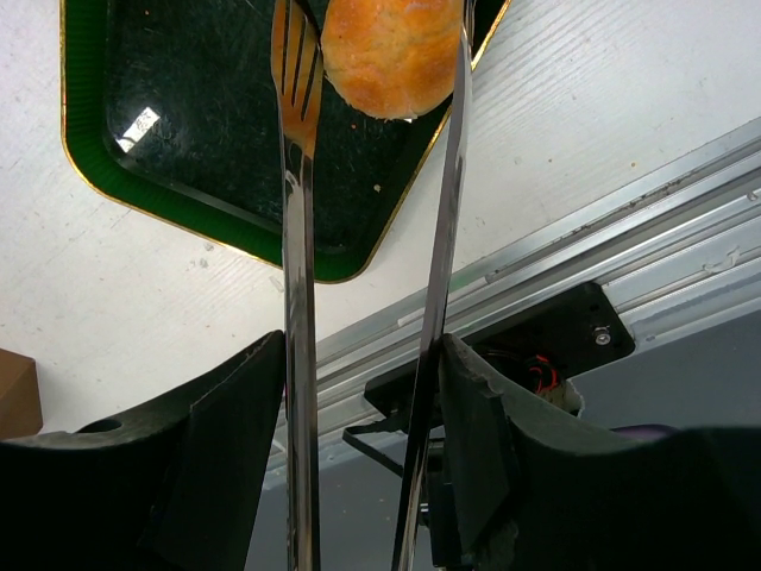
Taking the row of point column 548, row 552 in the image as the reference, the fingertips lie above it.
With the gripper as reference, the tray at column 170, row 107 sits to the left.
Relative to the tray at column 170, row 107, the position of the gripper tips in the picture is lower.
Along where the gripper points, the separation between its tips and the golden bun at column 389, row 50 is 0.12 meters.
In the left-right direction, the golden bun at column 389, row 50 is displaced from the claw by 0.01 meters right.
